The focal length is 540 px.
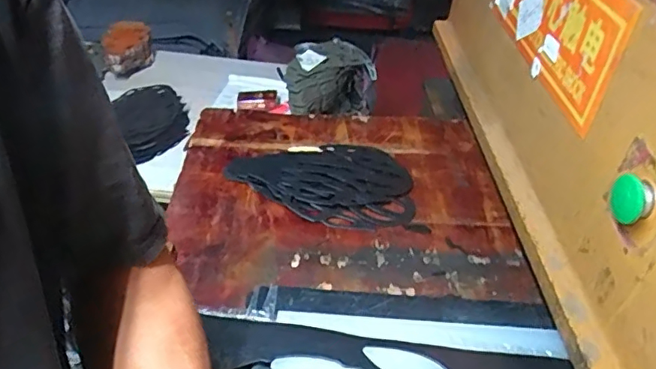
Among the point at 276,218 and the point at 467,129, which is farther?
the point at 467,129

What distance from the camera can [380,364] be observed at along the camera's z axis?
54.2 cm

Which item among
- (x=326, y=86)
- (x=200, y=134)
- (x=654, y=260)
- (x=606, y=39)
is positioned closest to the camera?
(x=654, y=260)

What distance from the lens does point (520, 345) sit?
1.840 feet

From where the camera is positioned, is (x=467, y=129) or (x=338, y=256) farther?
(x=467, y=129)

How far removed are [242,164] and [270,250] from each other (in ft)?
0.603

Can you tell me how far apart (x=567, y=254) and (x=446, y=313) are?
0.148 m

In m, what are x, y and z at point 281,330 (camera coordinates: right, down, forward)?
(-0.048, 0.151, 0.562)

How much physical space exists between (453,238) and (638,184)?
321 mm

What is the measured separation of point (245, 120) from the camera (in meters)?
0.942

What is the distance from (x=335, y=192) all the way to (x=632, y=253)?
422 millimetres

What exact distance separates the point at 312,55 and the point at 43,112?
86.1cm

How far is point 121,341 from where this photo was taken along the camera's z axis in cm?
35.5

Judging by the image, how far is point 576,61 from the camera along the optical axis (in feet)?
1.818

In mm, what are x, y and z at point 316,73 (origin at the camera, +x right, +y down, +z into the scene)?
(-23, -221, 1084)

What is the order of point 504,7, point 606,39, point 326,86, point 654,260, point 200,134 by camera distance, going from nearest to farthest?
point 654,260 < point 606,39 < point 504,7 < point 200,134 < point 326,86

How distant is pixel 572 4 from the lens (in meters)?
0.571

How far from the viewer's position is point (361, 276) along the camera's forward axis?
674 millimetres

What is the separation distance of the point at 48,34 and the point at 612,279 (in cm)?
46.4

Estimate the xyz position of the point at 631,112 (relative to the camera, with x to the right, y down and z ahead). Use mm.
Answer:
(254, -60, 456)

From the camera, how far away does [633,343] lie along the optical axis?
0.439m

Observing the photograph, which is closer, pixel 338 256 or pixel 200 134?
pixel 338 256

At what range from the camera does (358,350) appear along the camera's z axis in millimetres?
553
